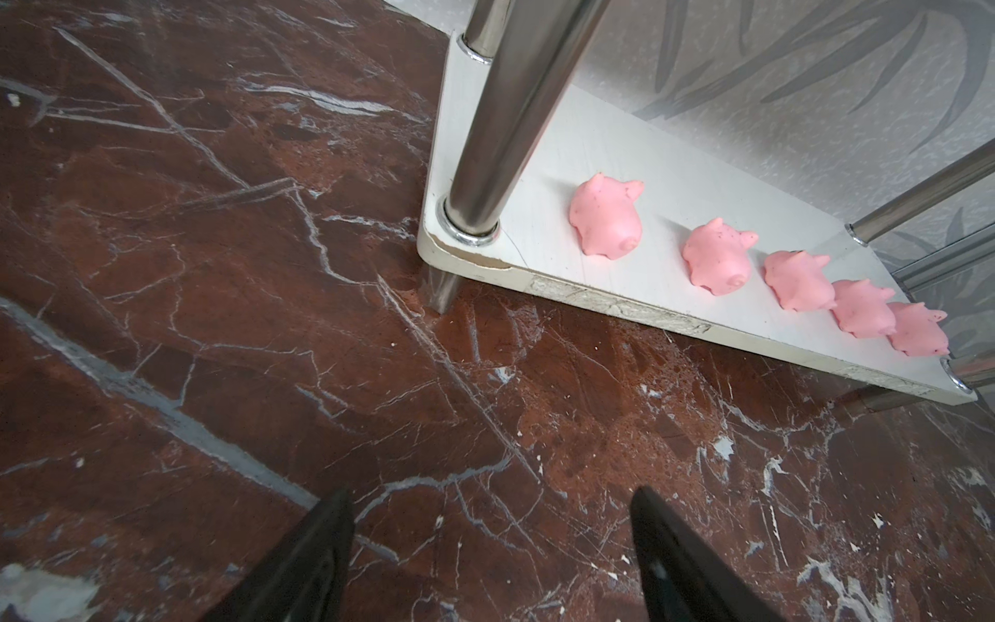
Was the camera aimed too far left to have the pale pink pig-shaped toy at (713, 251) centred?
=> yes
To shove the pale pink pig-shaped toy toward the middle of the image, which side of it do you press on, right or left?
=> right
